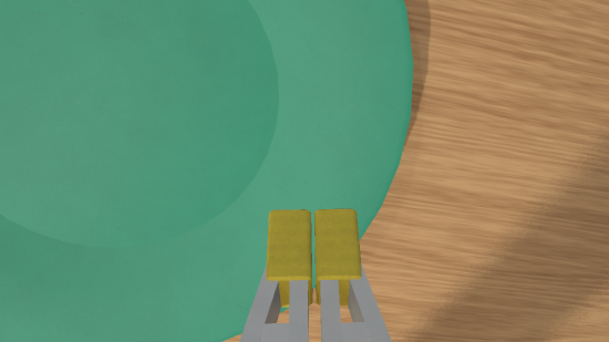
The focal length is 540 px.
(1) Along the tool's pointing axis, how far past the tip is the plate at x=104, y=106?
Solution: 11 cm.
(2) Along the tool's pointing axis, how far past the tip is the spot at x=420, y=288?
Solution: 9 cm.
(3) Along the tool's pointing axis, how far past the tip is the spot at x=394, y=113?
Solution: 11 cm.
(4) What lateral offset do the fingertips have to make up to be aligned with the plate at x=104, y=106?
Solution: Left: 9 cm.
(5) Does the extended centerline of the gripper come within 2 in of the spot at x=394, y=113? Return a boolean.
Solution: False
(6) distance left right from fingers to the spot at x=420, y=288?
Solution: Right: 6 cm.
